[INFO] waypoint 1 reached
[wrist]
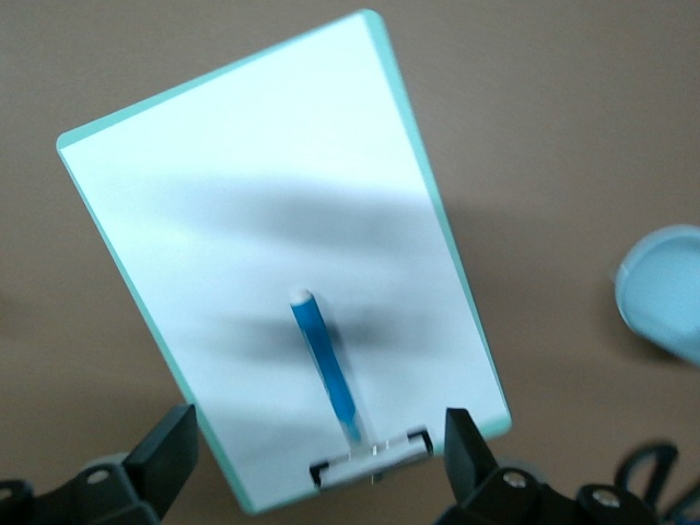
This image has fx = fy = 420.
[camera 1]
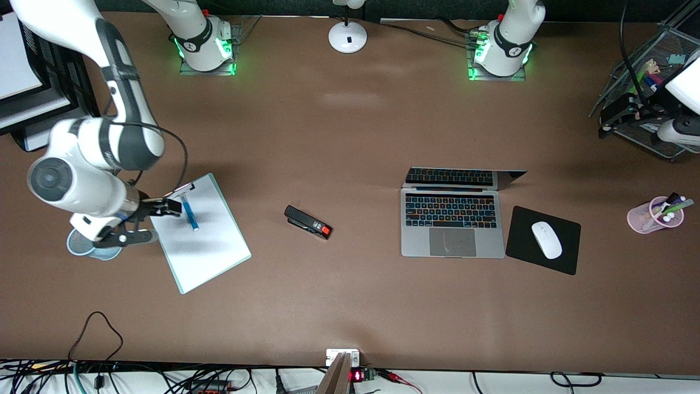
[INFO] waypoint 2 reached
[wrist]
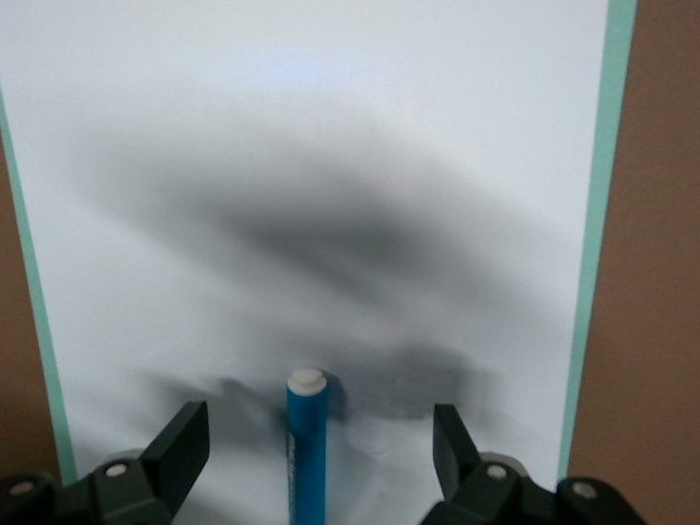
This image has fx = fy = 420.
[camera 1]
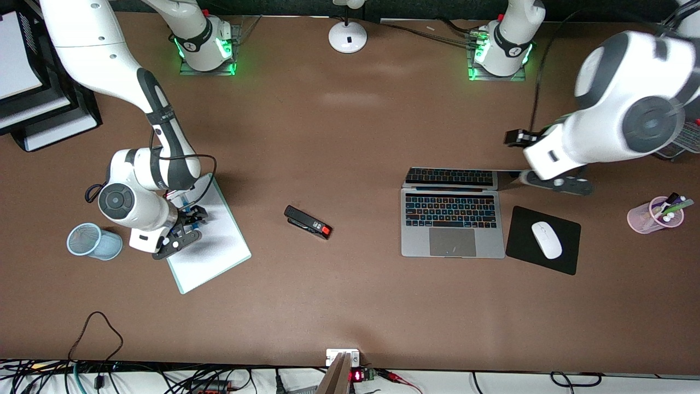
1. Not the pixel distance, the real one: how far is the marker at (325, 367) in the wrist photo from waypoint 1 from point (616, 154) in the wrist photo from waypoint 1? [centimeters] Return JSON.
{"answer_cm": 24.4}
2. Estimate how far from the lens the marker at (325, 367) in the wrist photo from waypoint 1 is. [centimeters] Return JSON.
{"answer_cm": 29.6}
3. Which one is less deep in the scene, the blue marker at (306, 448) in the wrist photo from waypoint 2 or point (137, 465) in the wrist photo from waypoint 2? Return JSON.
{"answer": "point (137, 465) in the wrist photo from waypoint 2"}
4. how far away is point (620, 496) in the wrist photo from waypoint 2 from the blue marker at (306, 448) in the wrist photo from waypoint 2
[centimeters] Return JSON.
{"answer_cm": 10.8}
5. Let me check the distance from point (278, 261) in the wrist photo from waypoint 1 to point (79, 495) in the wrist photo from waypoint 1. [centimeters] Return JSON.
{"answer_cm": 20.1}
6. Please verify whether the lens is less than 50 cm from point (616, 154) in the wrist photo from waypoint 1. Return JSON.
{"answer": true}
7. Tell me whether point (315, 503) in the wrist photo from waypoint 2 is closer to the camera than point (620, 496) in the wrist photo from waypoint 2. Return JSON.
{"answer": false}
